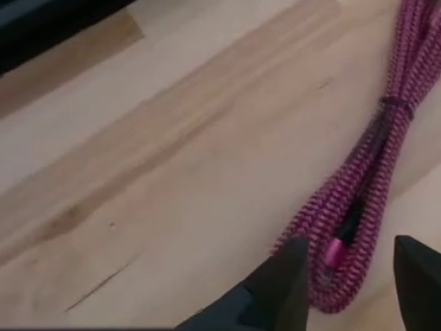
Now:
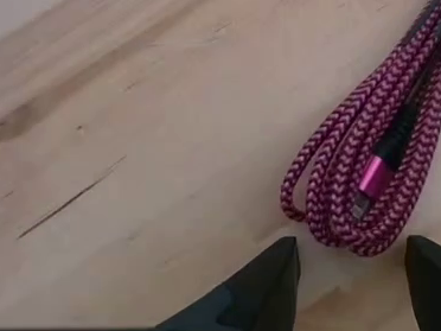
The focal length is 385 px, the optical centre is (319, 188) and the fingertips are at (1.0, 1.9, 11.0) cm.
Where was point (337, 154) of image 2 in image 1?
[308, 236]
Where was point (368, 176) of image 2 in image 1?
[329, 253]
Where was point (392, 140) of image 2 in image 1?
[348, 225]
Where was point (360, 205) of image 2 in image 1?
[327, 275]
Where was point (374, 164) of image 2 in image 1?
[334, 244]
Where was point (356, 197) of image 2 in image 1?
[322, 270]
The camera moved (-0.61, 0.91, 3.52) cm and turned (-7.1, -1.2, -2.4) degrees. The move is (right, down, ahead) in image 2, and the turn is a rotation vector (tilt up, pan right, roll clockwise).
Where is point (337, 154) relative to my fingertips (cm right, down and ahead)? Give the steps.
Match in image 1: (308, 236)
Lens distortion: small
Corrected for the turn = (308, 236) rotated by (7.1, 1.2, 2.4) degrees = (315, 188)
Shift in y = 188 - 154 = 34 px
Pixels from centre = 188 - 188 = 0 px
Depth = (focal length × move down - pixels from centre × move ahead) / shift = (385 × 0.91 - 0 × 3.52) / 34 = (350.35 - 0) / 34 = 350.35 / 34 = 10.3 cm
Right of the camera = (x - centre x) × depth / focal length = (337 - 319) × 10.3 / 385 = 0.5 cm
Down from the camera = (y - centre y) × depth / focal length = (154 - 188) × 10.3 / 385 = -0.9 cm
Offset = (right, down, depth) - fingertips = (0.5, -0.9, 10.3) - (1.0, 1.9, 11.0) = (-0.5, -2.8, -0.7) cm
If I closed now, would that point be between the fingertips? no
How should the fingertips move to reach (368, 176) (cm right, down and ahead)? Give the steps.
Match in image 1: (329, 253)
Lens distortion: small
Corrected for the turn = (329, 253) rotated by (7.1, 1.2, 2.4) degrees = (335, 205)
Shift in x = 335 - 368 = -33 px
Pixels from centre = 335 - 319 = 16 px
Depth = (focal length × move right - pixels from centre × move ahead) / shift = (385 × (-0.61) - 16 × 3.52) / (-33) = (-234.85 - 56.32) / (-33) = -291.17 / (-33) = 8.8 cm
Right of the camera = (x - centre x) × depth / focal length = (368 - 319) × 8.8 / 385 = 1.1 cm
Down from the camera = (y - centre y) × depth / focal length = (176 - 188) × 8.8 / 385 = -0.3 cm
Offset = (right, down, depth) - fingertips = (1.1, -0.3, 8.8) - (1.0, 1.9, 11.0) = (0.1, -2.2, -2.2) cm
If I closed now, would that point be between the fingertips? no
